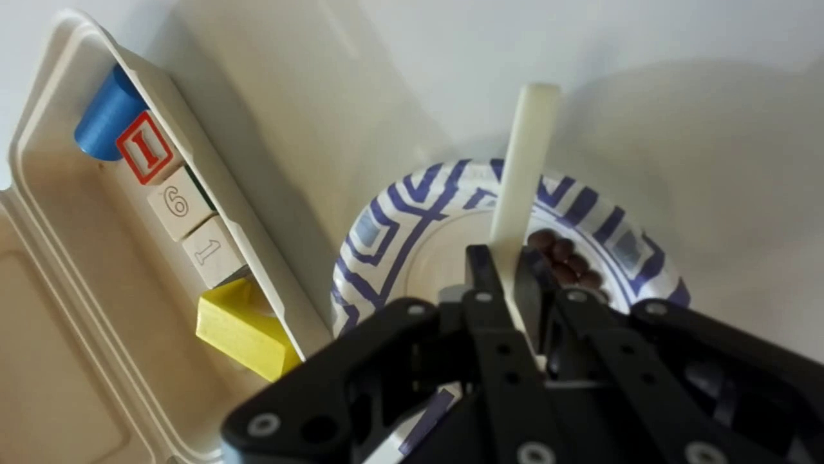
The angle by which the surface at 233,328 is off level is 5°.
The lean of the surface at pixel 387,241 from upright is 39°.
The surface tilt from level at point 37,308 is 28°.
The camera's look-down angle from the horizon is 60°.
